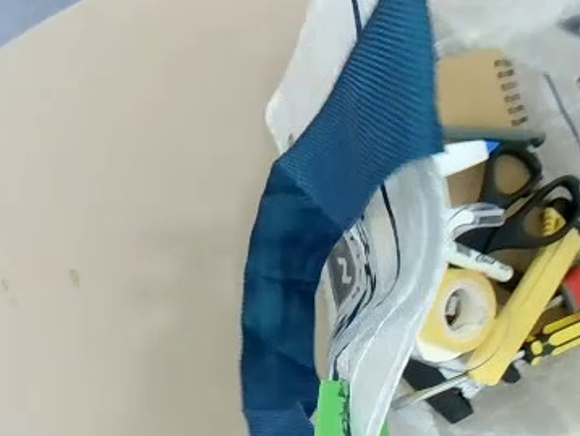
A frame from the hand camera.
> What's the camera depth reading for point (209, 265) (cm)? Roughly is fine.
~40 centimeters.
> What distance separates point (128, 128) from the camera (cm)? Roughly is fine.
~41 centimeters.
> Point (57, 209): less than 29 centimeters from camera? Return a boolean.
False
